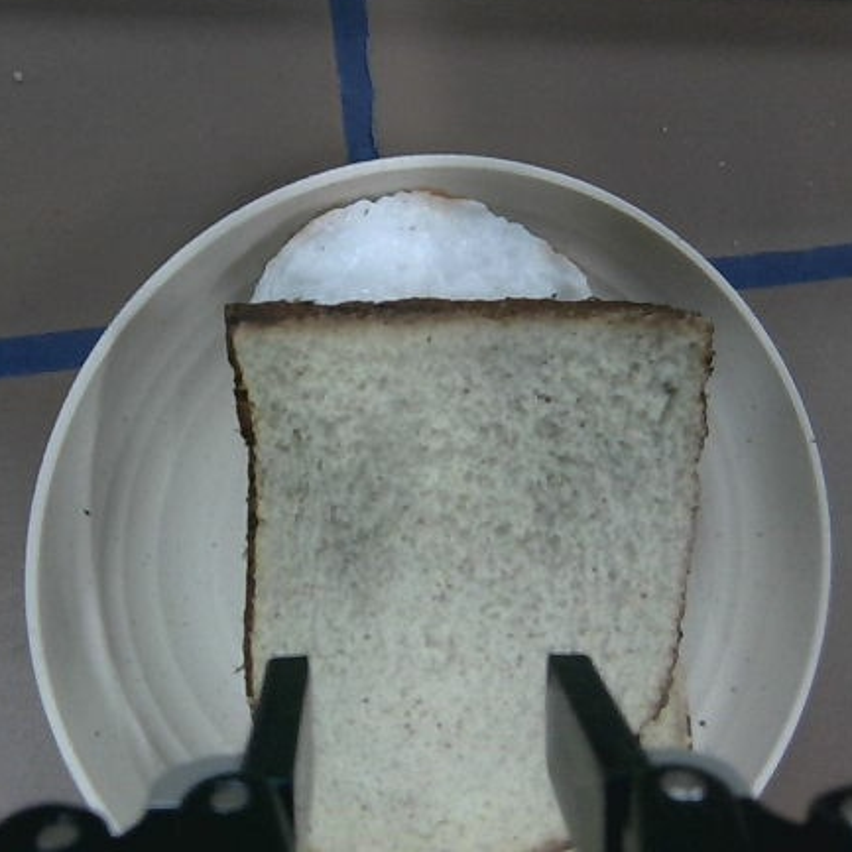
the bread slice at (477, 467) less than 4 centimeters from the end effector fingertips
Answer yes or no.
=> no
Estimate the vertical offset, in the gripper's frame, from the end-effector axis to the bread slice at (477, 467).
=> The gripper should go 34 millimeters up.
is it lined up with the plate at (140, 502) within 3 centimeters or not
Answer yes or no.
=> no
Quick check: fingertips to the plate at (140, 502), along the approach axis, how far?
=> Around 68 millimeters forward.
